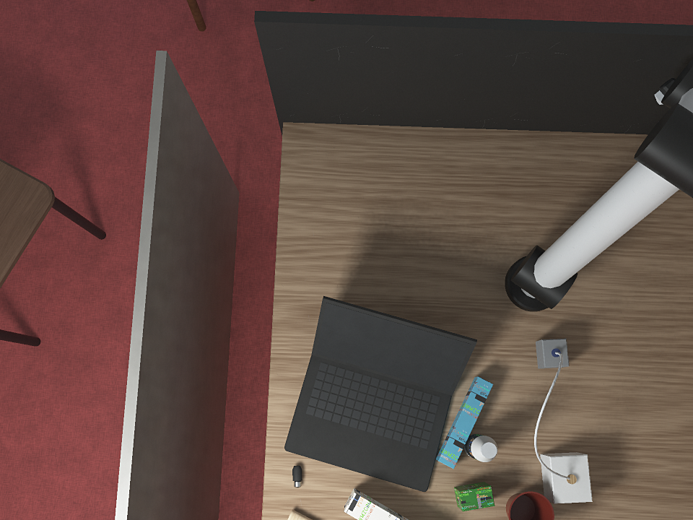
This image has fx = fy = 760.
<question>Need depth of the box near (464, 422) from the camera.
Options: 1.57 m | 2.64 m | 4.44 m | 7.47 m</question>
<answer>1.57 m</answer>
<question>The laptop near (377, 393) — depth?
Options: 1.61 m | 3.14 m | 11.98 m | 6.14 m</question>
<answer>1.61 m</answer>
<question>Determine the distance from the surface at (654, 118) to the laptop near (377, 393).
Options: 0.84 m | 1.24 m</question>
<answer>0.84 m</answer>
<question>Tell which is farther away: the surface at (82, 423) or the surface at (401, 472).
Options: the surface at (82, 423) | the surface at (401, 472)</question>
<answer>the surface at (82, 423)</answer>
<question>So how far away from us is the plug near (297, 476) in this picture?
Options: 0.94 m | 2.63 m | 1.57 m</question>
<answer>1.57 m</answer>
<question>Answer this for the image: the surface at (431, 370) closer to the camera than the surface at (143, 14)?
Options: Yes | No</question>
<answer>Yes</answer>
